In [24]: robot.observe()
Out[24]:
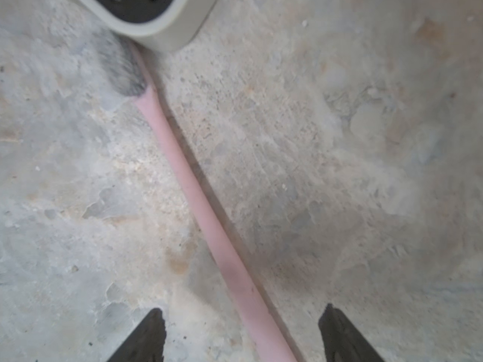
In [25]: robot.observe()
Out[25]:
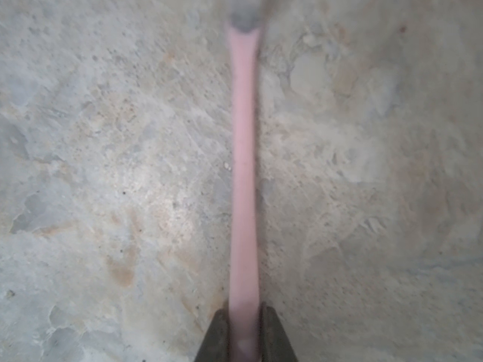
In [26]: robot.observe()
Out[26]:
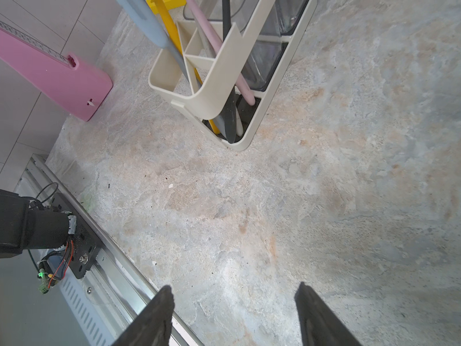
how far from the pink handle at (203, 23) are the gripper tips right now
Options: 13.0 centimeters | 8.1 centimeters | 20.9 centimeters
20.9 centimeters
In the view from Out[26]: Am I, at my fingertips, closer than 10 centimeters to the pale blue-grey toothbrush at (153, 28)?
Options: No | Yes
No
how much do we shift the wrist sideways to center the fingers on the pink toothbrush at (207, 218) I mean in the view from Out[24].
1.6 centimeters left.
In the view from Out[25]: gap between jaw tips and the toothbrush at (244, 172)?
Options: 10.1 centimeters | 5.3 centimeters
5.3 centimeters
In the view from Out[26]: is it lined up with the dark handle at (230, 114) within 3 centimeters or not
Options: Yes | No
No
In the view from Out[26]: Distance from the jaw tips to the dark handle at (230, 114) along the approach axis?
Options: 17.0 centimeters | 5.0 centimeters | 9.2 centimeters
17.0 centimeters
